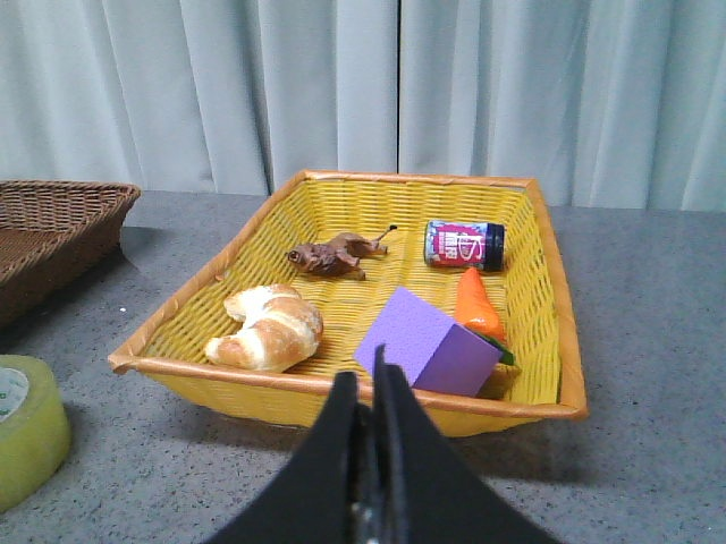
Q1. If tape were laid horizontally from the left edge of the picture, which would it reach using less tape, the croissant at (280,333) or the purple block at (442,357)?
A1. the croissant

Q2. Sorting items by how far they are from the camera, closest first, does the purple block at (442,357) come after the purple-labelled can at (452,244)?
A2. no

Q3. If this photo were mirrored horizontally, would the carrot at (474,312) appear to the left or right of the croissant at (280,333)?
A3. left

